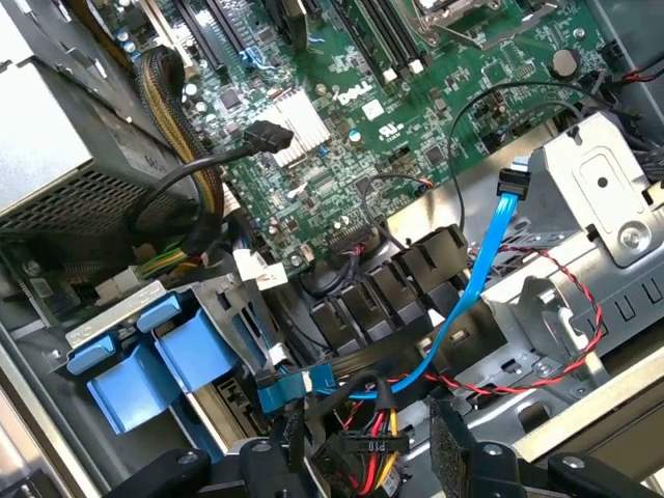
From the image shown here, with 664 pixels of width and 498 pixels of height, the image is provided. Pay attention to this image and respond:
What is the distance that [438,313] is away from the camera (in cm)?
23.3

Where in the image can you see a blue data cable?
[488,260]

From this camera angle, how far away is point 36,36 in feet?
0.546

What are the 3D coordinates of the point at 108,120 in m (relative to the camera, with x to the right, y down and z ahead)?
(-0.110, -0.066, 0.200)

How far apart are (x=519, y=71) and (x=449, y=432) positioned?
29.8cm

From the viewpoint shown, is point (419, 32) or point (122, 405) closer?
point (122, 405)

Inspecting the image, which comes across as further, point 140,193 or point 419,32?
point 419,32

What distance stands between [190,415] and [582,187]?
9.63 inches

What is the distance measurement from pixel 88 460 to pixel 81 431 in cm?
1.2

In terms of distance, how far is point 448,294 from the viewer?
23.6cm

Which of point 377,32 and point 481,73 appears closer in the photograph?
point 377,32

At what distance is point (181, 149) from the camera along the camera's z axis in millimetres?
224

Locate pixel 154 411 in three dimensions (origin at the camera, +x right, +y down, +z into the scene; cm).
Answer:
(-7.3, 6.5, 16.8)

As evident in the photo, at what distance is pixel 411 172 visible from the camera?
0.311 meters

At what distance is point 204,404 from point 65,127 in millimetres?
124

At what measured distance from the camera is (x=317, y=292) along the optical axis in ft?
0.979

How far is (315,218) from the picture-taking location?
308 mm

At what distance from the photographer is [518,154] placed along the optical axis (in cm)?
32.8
